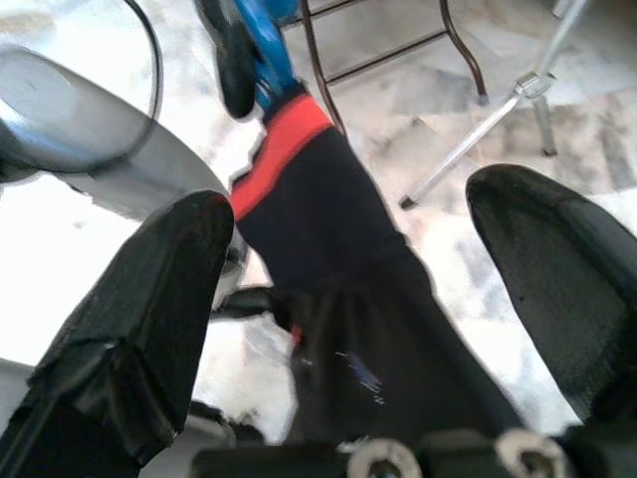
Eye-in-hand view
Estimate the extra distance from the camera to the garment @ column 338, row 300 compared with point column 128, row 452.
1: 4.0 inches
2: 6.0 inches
2
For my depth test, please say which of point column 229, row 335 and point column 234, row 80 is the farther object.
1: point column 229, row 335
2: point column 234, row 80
1
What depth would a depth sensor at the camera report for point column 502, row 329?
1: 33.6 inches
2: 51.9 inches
1
